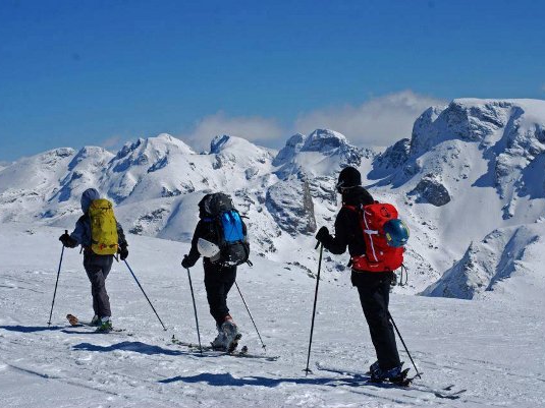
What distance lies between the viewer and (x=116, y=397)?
6594 millimetres

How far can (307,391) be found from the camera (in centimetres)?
695

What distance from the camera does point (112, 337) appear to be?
406 inches

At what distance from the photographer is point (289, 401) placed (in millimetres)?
6553

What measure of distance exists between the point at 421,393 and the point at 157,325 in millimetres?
6460

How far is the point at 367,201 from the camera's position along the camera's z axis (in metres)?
7.69

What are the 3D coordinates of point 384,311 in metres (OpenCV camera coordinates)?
(1.36, 1.31, 7.59)

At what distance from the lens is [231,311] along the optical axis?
1495 cm

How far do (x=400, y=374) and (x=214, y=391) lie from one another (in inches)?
86.9

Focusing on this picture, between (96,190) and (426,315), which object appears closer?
(96,190)

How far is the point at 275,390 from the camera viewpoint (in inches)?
276

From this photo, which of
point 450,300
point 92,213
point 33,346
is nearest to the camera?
point 33,346

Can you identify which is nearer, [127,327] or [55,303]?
[127,327]

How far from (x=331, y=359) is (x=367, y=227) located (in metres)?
2.74

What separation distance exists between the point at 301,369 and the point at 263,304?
782cm

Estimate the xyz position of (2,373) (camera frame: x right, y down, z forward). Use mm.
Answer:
(-3238, 2042, 7559)

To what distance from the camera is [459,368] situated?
347 inches

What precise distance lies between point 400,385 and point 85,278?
48.6 feet

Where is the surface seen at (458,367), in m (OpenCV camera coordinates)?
(2.64, 2.32, 8.88)

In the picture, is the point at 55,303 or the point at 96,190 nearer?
the point at 96,190

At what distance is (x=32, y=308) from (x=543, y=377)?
995 centimetres

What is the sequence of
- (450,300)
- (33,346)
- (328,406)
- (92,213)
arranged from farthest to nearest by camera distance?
(450,300) > (92,213) > (33,346) > (328,406)

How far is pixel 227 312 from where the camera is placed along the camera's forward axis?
961 cm
